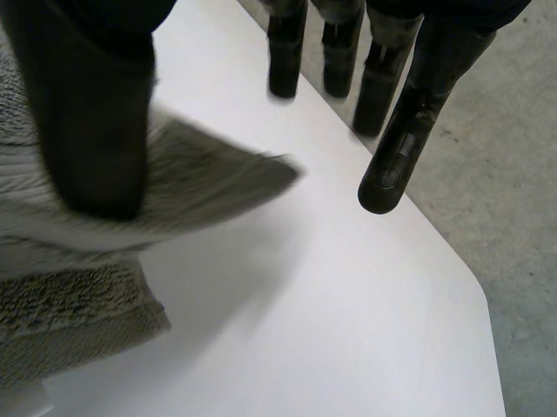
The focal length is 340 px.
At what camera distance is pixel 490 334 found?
45.4 centimetres

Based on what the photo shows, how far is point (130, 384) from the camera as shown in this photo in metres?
0.133

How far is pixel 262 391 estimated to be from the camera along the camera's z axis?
0.558ft

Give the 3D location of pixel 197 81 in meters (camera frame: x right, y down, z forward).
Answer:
(-0.071, -0.115, 0.315)

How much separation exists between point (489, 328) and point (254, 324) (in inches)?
16.66

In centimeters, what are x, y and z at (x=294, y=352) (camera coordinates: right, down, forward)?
(1.1, 8.5, 19.8)

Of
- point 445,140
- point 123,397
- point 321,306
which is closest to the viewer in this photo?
point 123,397

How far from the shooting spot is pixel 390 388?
0.239 meters

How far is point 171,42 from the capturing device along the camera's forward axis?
1.067ft

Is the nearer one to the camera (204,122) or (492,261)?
(204,122)

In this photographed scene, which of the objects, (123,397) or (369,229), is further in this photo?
(369,229)

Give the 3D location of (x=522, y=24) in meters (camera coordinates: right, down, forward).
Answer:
(0.323, -0.237, 0.444)

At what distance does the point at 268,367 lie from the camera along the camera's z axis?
181 mm

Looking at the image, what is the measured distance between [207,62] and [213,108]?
0.263ft

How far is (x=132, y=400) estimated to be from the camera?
13.1cm

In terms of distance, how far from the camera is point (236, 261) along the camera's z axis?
208mm

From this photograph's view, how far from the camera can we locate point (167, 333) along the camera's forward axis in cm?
15.5

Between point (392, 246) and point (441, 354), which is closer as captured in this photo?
point (441, 354)

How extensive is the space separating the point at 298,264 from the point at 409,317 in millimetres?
141

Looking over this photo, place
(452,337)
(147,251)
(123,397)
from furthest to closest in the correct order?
1. (452,337)
2. (147,251)
3. (123,397)

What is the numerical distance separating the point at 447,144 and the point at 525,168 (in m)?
0.110

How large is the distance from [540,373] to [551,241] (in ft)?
0.802

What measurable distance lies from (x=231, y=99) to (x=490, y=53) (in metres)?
0.378
